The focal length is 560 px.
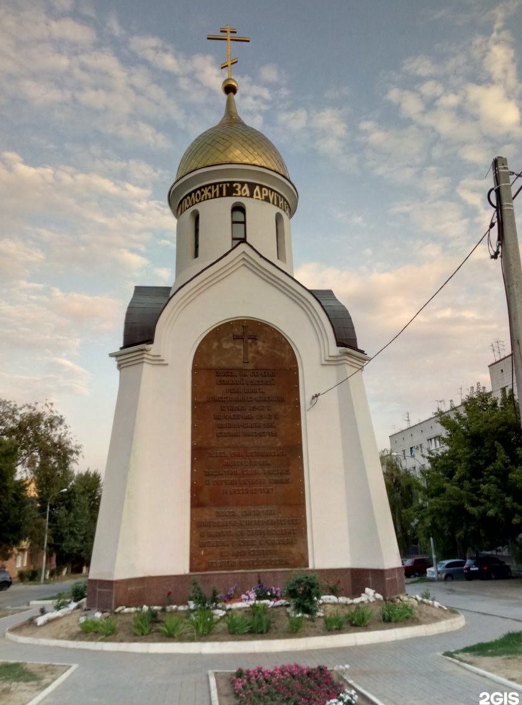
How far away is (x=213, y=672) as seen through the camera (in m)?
6.90

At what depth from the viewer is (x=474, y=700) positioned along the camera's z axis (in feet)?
18.8

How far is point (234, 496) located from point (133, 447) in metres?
2.14

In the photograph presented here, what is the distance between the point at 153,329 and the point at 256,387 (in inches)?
98.6

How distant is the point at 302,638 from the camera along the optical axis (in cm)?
843

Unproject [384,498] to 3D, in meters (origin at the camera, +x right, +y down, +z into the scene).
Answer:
(2.46, 2.92, 11.26)

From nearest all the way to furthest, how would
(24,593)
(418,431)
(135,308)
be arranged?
1. (135,308)
2. (24,593)
3. (418,431)

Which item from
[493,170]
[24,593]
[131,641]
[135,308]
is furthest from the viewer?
[24,593]

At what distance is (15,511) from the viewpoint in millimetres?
27794

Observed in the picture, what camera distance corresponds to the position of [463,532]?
810 inches

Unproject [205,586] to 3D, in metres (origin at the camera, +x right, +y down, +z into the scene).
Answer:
(-1.01, 4.22, 10.13)

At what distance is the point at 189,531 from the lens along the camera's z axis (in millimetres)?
10490

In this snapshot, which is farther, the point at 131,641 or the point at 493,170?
the point at 131,641

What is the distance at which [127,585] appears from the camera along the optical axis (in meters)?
9.85

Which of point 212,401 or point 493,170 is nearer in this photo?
point 493,170

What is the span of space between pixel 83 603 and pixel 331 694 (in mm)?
6660

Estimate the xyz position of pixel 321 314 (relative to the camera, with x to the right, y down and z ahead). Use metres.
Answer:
(1.34, -0.84, 12.43)

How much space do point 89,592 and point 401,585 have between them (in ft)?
19.3

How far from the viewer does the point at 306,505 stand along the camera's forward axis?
10957mm

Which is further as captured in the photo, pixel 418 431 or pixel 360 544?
pixel 418 431

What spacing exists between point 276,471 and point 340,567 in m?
2.17

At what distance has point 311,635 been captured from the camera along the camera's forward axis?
867 centimetres

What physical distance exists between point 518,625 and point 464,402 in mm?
13366
